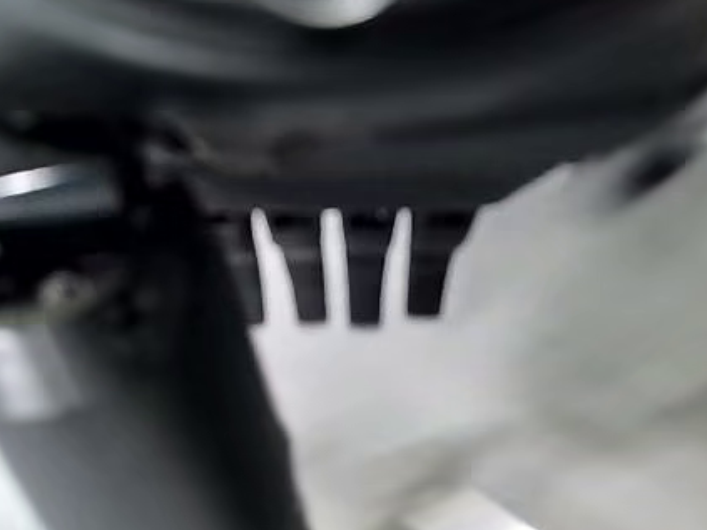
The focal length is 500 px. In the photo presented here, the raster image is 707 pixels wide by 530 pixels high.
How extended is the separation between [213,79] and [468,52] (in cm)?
2.3

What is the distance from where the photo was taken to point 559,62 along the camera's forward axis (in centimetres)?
5.1

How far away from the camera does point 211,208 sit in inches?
2.75

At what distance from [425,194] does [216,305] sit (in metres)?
0.033

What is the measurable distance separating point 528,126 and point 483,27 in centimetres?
1.4

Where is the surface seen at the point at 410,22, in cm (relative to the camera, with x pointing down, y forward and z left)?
(-2.1, 4.6, -0.5)

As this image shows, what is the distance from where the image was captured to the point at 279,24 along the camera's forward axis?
0.045 meters

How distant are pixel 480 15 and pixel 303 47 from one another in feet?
0.052

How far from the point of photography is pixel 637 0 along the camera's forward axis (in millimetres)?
49

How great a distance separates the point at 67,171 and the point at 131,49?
0.038 feet

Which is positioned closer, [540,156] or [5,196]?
[5,196]

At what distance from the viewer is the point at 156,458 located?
0.044 m

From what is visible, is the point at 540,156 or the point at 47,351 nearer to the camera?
the point at 47,351

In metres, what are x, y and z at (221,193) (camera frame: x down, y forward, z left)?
(-0.009, 0.064, 0.016)

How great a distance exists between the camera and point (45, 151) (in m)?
0.043

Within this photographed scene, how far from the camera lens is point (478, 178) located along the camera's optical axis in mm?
66

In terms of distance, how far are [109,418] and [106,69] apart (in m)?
0.029

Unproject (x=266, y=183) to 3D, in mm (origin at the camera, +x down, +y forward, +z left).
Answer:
(-10, 62, 10)

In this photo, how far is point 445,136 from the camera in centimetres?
5.6

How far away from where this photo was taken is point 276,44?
0.149 ft
